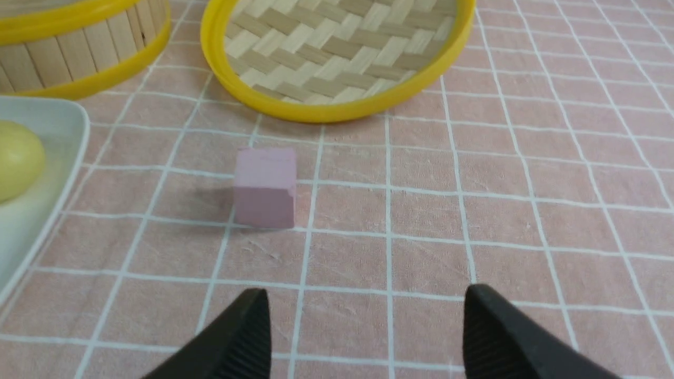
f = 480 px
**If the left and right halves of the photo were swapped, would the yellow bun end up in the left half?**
no

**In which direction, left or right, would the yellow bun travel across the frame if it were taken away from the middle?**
left

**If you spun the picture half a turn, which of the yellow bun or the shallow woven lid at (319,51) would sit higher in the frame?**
the yellow bun

